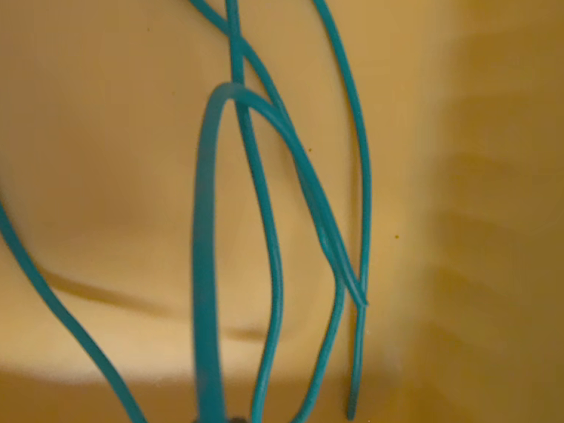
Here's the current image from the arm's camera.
Input: Find a yellow tray. Give the pixel, then the depth in mm.
Output: x=557, y=138, 141 millimeters
Input: Which of these is closer to the viewer: the spot at x=171, y=58 or the spot at x=346, y=264?
Output: The spot at x=171, y=58, it seems.
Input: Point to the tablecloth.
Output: The camera can't see the tablecloth from here.
Input: Work out how far the spot at x=223, y=267 is from the camera's viewpoint. Give it in mm.
Output: It's about 151 millimeters away.
